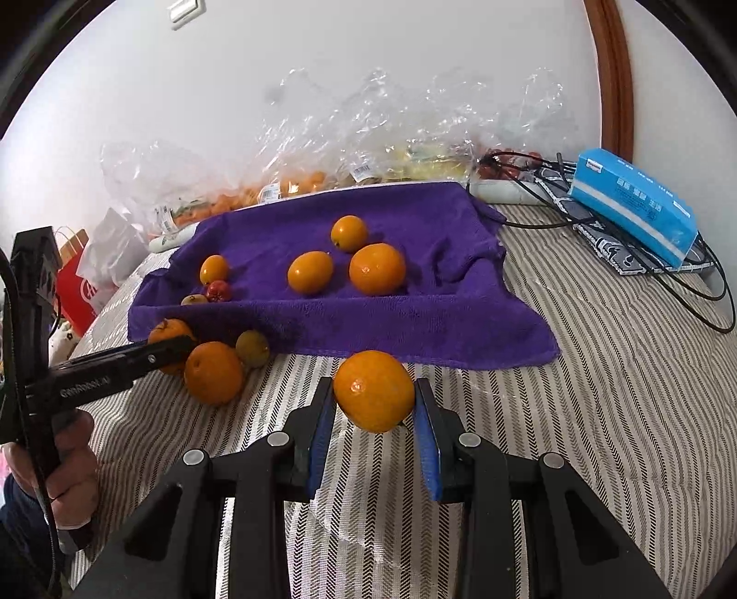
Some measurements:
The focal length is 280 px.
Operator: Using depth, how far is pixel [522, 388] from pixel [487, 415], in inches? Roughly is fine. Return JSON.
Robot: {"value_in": 1}
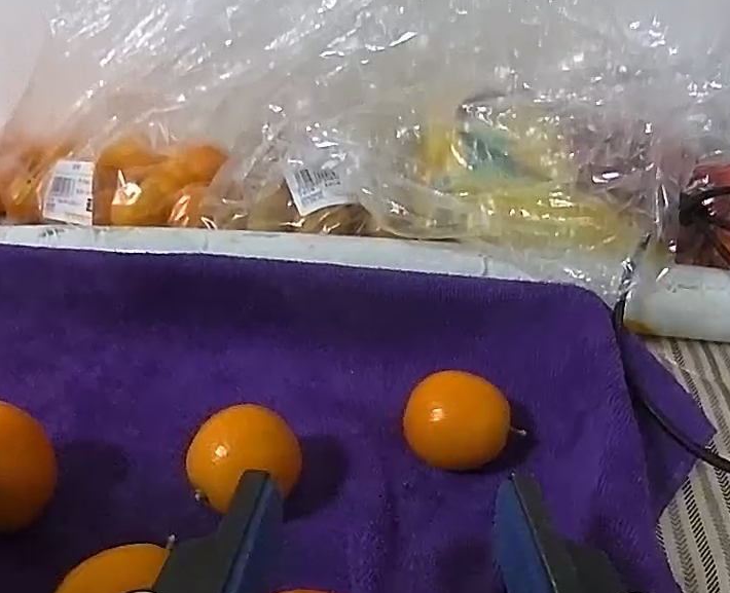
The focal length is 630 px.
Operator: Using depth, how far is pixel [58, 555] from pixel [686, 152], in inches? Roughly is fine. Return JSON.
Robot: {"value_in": 11}
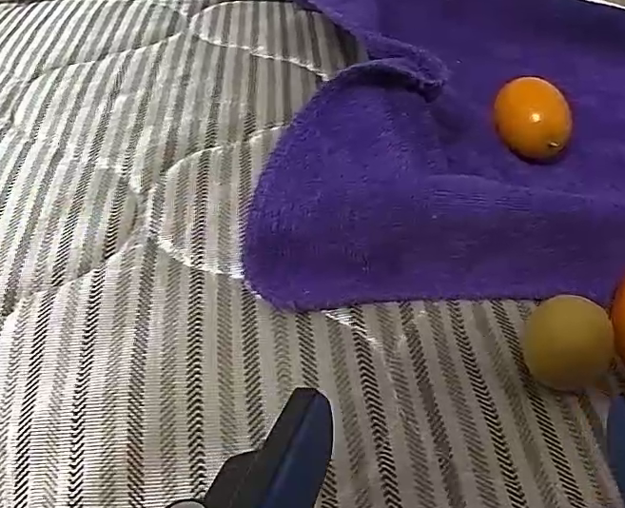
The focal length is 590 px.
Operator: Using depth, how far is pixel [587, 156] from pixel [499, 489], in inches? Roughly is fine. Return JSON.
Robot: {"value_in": 7}
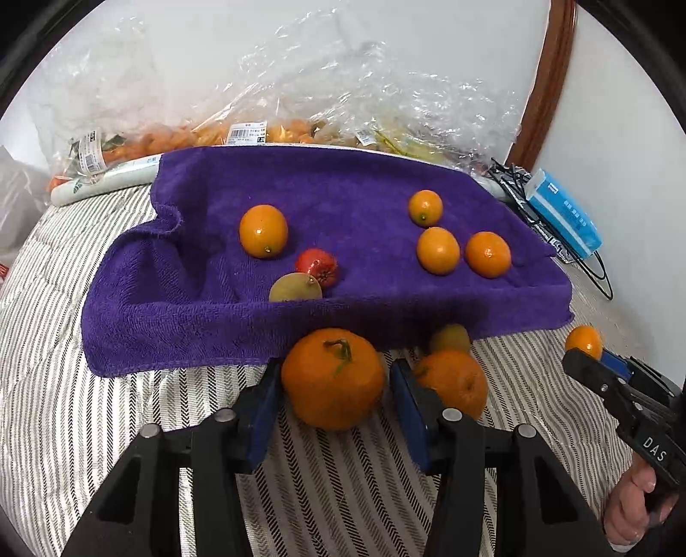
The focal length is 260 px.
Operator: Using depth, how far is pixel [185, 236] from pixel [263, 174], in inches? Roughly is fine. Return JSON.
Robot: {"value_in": 5}
